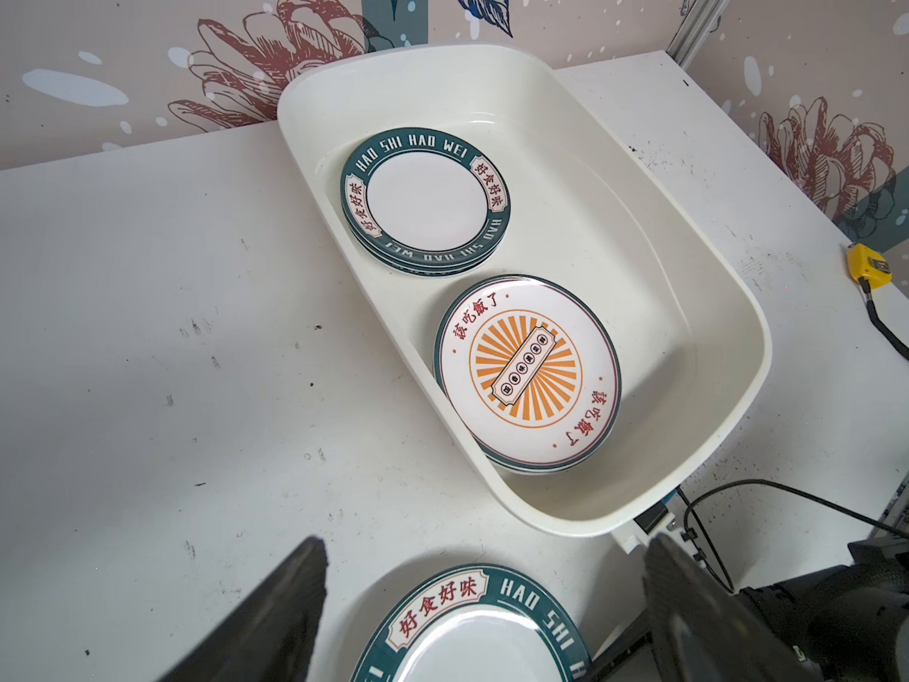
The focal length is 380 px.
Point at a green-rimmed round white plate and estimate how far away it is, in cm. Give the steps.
Position in the image: (478, 626)
Edges: (382, 622), (573, 622)
Size in pixels = 573 - 382 = 191 px
Real size ≈ 14.0 cm
Depth = focal length · real size / size in pixels = 380 · 14.0 / 191 = 27.9 cm
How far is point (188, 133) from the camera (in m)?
0.425
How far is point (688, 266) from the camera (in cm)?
41.0
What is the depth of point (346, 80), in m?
0.389
